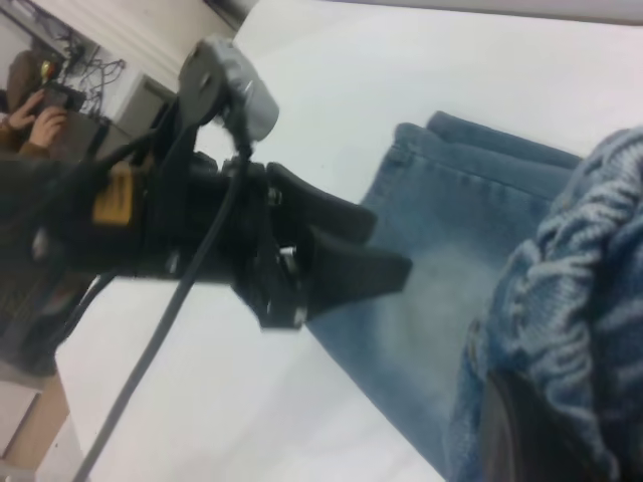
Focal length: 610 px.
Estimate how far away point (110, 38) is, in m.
0.864
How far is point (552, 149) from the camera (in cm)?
39.0
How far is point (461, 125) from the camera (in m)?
0.459
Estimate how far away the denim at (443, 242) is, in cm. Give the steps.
Real span ≈ 20.8 cm
Endpoints: (376, 404), (491, 129)
Span in the image = √((491 − 376)² + (404 − 129)²) = 298 px
Depth = focal length × real span ÷ span in the image = 610 × 20.8 ÷ 298 = 42.6 cm
